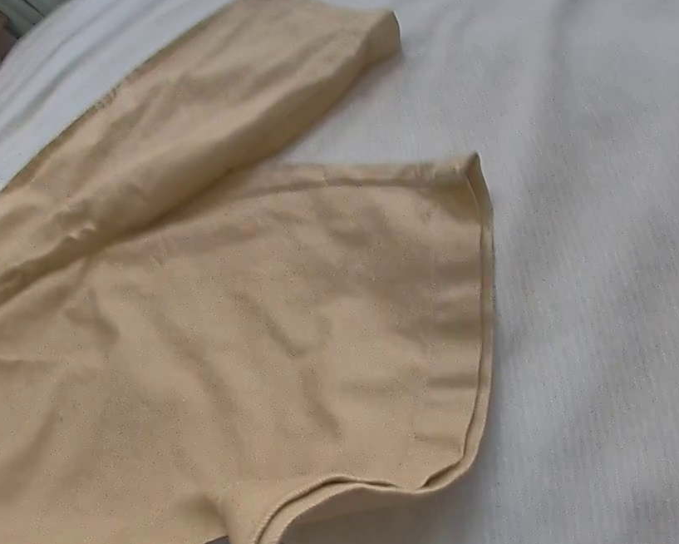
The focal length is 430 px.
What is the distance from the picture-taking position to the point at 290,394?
18.0cm

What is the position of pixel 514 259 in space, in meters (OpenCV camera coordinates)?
(0.072, -0.006, 0.177)

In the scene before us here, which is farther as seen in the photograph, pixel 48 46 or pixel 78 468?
pixel 48 46

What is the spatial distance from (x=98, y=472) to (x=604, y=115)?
0.999ft

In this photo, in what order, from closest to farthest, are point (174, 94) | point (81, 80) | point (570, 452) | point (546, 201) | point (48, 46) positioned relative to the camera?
point (570, 452), point (546, 201), point (174, 94), point (81, 80), point (48, 46)

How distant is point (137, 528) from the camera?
15.7 cm

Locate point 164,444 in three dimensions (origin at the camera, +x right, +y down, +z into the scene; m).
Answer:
(-0.080, 0.081, 0.180)

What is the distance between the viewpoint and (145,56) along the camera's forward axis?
0.446 m

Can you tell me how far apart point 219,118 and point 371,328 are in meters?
0.188

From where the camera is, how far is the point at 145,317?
0.228 metres

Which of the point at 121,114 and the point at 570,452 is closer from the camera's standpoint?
the point at 570,452

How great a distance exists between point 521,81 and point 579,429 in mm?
174

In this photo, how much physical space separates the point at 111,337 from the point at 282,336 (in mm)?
113

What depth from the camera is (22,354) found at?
25.2cm

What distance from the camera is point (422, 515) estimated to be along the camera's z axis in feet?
0.455

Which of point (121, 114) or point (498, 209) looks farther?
point (121, 114)

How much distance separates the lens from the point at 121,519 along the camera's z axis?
162mm

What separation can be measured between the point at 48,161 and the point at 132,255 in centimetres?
21.6

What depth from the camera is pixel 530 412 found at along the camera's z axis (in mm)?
146

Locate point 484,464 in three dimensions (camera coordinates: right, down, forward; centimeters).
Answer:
(5.3, 6.5, 14.2)

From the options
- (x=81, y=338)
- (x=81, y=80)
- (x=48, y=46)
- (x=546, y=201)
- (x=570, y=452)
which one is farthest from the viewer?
(x=48, y=46)

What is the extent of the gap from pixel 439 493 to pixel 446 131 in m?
0.171

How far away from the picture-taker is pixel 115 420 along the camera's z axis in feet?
0.643
